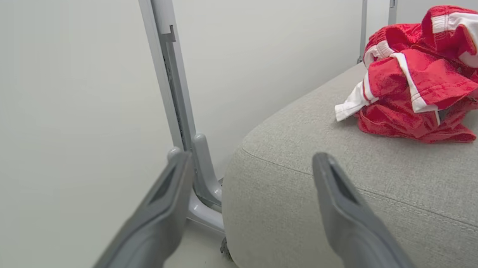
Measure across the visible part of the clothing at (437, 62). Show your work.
Actual size ≈ 16.0 cm
Edges: (400, 137), (464, 8)
Size in pixels = √((464 − 400)² + (137 − 8)²) = 144 px
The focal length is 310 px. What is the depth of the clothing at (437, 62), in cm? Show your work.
Depth = focal length × actual size / size in pixels = 310 × 16.0 / 144 = 34.4 cm
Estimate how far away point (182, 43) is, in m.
0.67
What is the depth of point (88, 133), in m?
0.55
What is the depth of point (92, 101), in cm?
54.2
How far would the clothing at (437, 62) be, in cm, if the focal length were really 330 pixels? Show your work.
Depth = focal length × actual size / size in pixels = 330 × 16.0 / 144 = 36.7 cm
